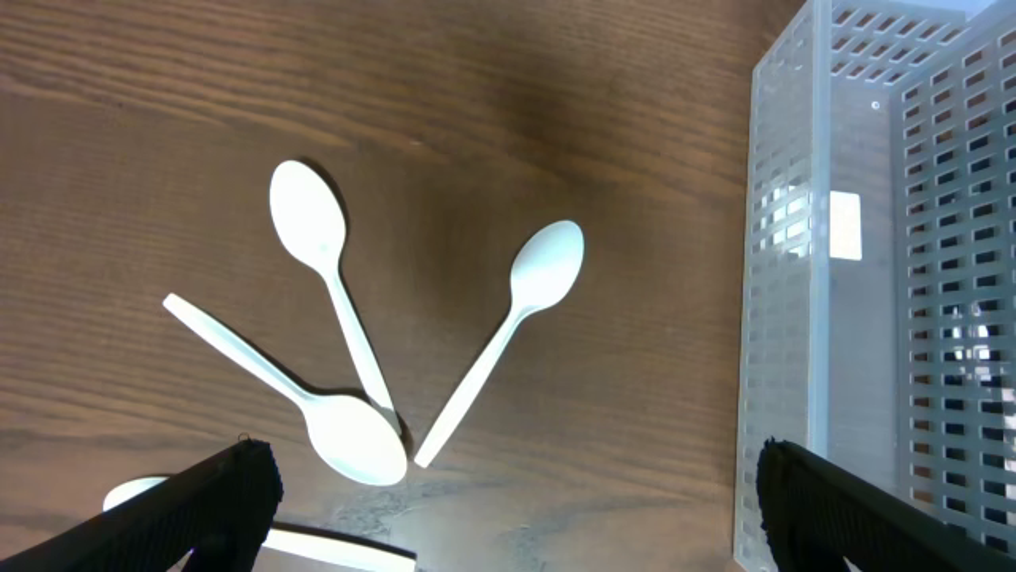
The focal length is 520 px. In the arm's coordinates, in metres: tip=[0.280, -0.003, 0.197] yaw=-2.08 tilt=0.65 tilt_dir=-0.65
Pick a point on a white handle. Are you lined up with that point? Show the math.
White handle: at (467, 390)
Going straight down, the gripper lands at: (471, 409)
Error right in the image ≈ -0.001 m
Error up in the image ≈ 0.011 m
Image right, in the arm's axes = (cos(yaw), sin(yaw)) = (cos(-2.08), sin(-2.08)) = (-0.487, -0.873)
Image up, in the arm's axes = (-sin(yaw), cos(yaw)) = (0.873, -0.487)
Move = error right · image right + error up · image up = -0.001 · (-0.487, -0.873) + 0.011 · (0.873, -0.487) = (0.010, -0.004) m
Goal = tip + move = (0.280, -0.003) + (0.010, -0.004) = (0.290, -0.007) m
Length of the move = √(0.010² + (-0.004)²) = 0.011 m
Lined up (within 0.02 m)? 0.011 < 0.02, so yes
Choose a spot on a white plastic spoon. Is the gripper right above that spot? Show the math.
White plastic spoon: at (548, 261)
Going straight down, the gripper lands at: (471, 409)
Error right in the image ≈ 0.045 m
Error up in the image ≈ 0.088 m
Image right, in the arm's axes = (cos(yaw), sin(yaw)) = (cos(-2.08), sin(-2.08)) = (-0.487, -0.873)
Image up, in the arm's axes = (-sin(yaw), cos(yaw)) = (0.873, -0.487)
Move = error right · image right + error up · image up = 0.045 · (-0.487, -0.873) + 0.088 · (0.873, -0.487) = (0.055, -0.082) m
Goal = tip + move = (0.280, -0.003) + (0.055, -0.082) = (0.335, -0.085) m
Length of the move = √(0.055² + (-0.082)²) = 0.099 m
Lined up (within 0.02 m)? 0.099 ≥ 0.02, so no
